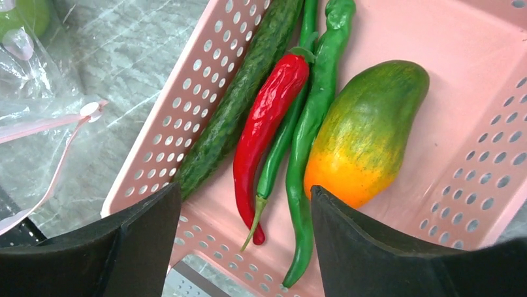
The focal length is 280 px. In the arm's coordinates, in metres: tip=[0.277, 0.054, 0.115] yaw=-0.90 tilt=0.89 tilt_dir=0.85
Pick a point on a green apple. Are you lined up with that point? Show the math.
Green apple: at (0, 16)
Going straight down, the gripper lands at: (272, 178)
Offset right in the picture ≈ -0.247 m
Offset up in the picture ≈ 0.147 m
Picture right, in the arm's axes = (cos(yaw), sin(yaw)) = (cos(-0.90), sin(-0.90)) = (0.622, -0.783)
Picture up, in the arm's axes = (-sin(yaw), cos(yaw)) = (0.783, 0.622)
Move = offset right × picture right + offset up × picture up = -0.247 × (0.622, -0.783) + 0.147 × (0.783, 0.622) = (-0.039, 0.285) m
New position = tip + move = (0.277, 0.054) + (-0.039, 0.285) = (0.238, 0.339) m
Length of the move = √((-0.039)² + 0.285²) = 0.288 m
Lined up (within 0.02 m)? 0.288 ≥ 0.02, so no
